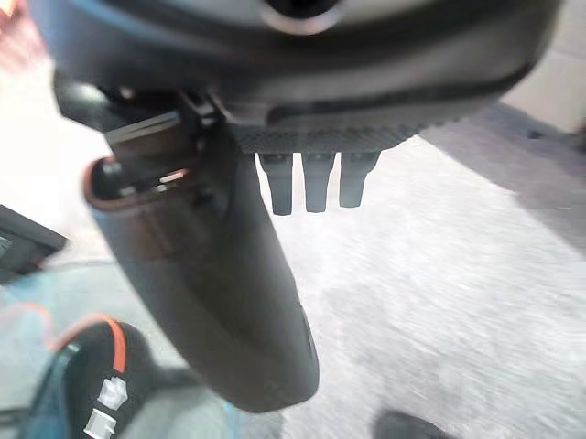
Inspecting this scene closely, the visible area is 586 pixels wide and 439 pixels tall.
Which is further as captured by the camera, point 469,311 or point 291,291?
point 469,311

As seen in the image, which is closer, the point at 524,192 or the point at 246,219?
the point at 246,219

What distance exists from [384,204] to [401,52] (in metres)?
0.664

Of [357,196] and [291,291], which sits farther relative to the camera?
[357,196]

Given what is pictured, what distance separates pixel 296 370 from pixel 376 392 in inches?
20.01

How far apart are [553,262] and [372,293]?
33.5 centimetres

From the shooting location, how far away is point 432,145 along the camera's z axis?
28.91 inches

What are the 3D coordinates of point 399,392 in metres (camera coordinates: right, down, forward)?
(0.189, 0.289, 0.479)

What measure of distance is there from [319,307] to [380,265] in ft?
0.530

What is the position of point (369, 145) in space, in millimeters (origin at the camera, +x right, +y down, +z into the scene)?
(21, -23, 75)

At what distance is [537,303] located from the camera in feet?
1.580

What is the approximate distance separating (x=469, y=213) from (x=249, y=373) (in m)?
0.667

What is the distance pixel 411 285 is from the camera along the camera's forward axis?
0.555 metres

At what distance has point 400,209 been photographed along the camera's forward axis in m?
0.655

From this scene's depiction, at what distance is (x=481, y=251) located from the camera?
0.551 meters

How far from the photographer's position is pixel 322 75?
0.161 ft

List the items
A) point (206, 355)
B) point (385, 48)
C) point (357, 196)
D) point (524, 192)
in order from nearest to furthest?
1. point (385, 48)
2. point (206, 355)
3. point (357, 196)
4. point (524, 192)

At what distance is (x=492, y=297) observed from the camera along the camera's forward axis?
506 millimetres

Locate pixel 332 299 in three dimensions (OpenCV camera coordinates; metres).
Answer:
(0.089, 0.155, 0.591)

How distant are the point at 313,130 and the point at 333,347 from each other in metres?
0.552

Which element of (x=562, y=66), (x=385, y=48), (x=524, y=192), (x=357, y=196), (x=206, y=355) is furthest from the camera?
(x=524, y=192)

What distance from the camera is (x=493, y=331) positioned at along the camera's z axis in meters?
0.480

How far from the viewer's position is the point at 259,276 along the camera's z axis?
0.064 metres
